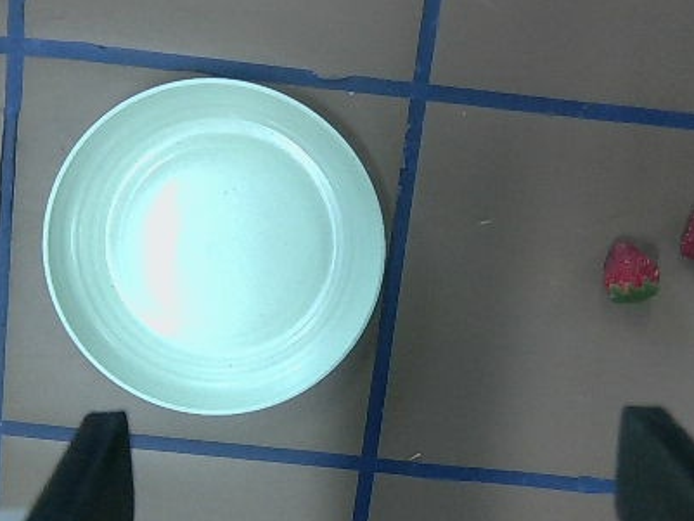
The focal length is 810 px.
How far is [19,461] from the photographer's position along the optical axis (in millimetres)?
509

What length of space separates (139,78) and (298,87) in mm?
93

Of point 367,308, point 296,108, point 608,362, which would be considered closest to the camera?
point 296,108

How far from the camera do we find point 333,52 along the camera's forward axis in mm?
467

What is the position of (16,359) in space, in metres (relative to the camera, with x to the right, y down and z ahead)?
(-0.204, 0.061, 0.495)

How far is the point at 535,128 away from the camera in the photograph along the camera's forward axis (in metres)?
0.483

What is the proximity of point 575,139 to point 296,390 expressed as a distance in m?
0.223

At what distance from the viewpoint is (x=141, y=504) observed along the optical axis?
0.521 meters

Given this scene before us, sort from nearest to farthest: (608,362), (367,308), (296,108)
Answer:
(296,108)
(367,308)
(608,362)

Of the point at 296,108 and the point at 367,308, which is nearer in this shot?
the point at 296,108

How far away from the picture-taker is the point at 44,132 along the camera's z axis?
1.531ft

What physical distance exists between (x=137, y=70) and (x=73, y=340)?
16.9cm

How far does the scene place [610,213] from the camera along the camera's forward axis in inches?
19.58

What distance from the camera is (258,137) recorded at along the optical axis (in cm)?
46.6

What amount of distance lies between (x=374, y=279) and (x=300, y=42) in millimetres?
144

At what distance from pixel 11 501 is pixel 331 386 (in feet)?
0.714

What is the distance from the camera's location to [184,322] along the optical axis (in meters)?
0.488

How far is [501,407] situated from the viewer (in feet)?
1.708

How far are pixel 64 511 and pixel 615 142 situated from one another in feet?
1.439

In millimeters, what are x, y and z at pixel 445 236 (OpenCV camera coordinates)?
(60, -15, 494)

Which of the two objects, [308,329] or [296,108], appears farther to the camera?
[308,329]

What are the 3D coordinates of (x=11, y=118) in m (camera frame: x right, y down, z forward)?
(-0.196, -0.083, 0.464)
